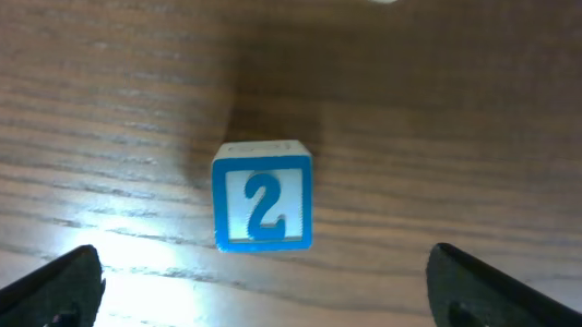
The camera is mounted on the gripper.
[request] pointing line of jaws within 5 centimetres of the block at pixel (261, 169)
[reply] Yes
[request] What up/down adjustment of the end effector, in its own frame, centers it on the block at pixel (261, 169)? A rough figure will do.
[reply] 0.02 metres up
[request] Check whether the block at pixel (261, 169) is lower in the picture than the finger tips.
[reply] No
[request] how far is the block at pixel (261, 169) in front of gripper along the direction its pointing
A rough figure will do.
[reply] 0.02 metres
